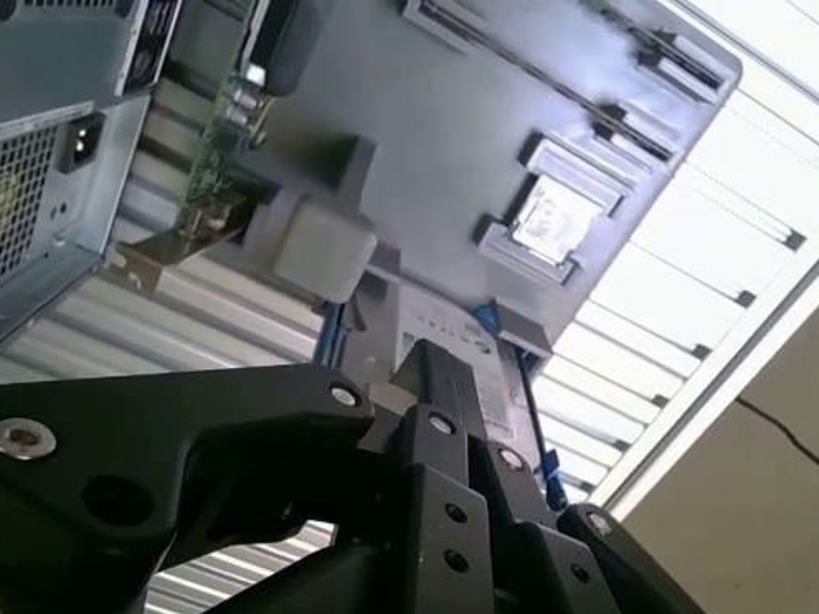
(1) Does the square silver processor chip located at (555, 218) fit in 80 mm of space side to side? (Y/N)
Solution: Y.
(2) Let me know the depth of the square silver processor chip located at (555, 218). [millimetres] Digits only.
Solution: 334
